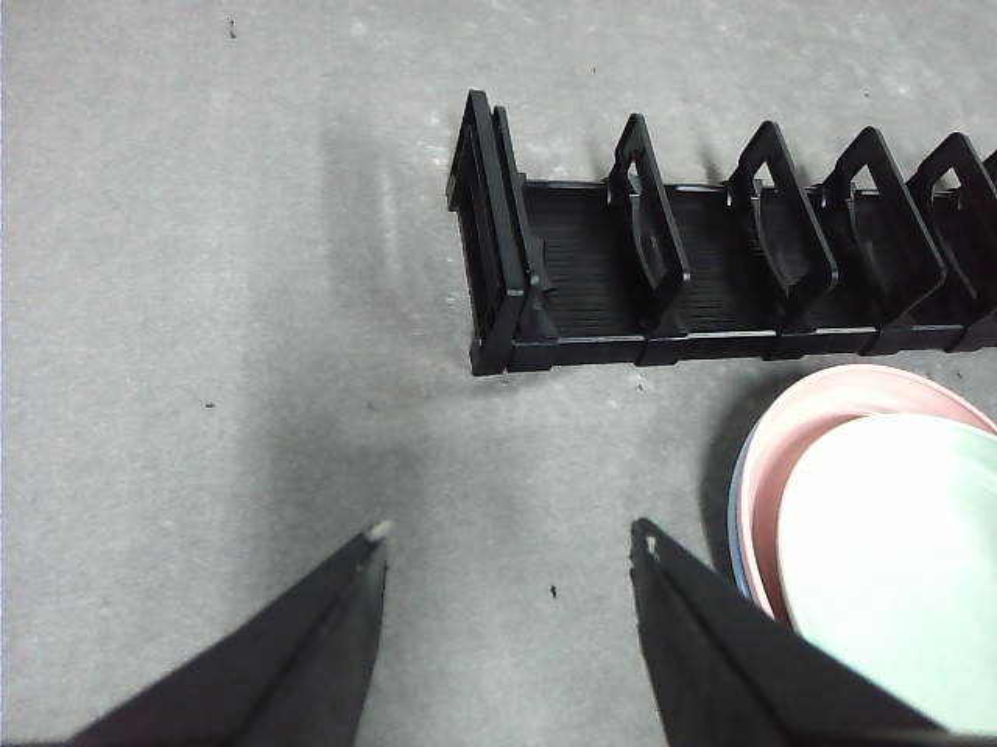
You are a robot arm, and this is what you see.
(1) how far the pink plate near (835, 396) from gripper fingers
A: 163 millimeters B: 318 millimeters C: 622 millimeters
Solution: B: 318 millimeters
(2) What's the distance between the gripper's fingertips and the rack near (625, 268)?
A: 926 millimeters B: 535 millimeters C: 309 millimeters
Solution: C: 309 millimeters
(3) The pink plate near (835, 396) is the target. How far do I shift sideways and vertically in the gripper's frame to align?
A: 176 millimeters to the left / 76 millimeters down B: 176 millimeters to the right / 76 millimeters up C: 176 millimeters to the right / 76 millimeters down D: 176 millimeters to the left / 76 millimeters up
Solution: C: 176 millimeters to the right / 76 millimeters down
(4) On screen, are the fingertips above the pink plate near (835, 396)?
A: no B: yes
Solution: A: no
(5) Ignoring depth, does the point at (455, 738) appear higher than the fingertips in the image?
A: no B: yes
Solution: A: no
